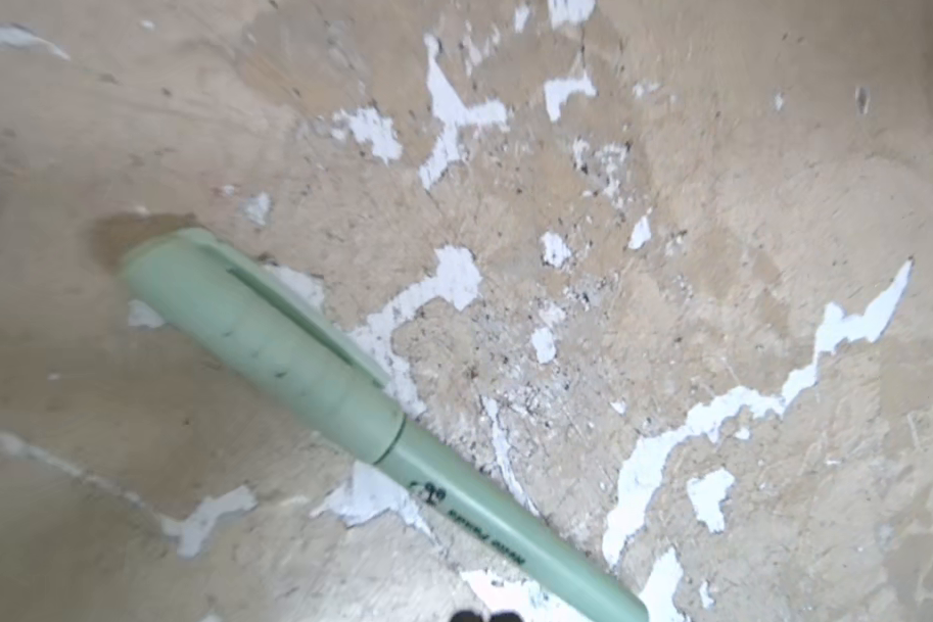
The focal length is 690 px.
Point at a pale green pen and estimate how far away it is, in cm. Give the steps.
Pixel: (358, 426)
Edges: (107, 218), (640, 598)
Size in the image = √((640 − 107)² + (598 − 218)²) = 655 px
True size ≈ 14.5 cm
Distance from the camera = focal length × true size ÷ size in the image = 690 × 14.5 ÷ 655 = 15.3 cm
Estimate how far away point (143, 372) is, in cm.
12.7
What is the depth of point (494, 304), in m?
0.159
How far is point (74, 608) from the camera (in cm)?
12.0
